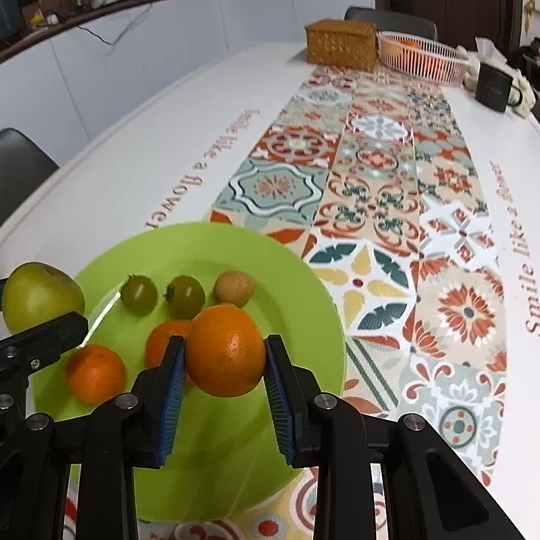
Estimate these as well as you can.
- To get the green apple located at [38, 293] over to the orange located at [224, 346], would it have to go right or left in the image?
- Right.
- For grasp planning: is the width of the orange located at [224, 346] more than 6 cm?
- No.
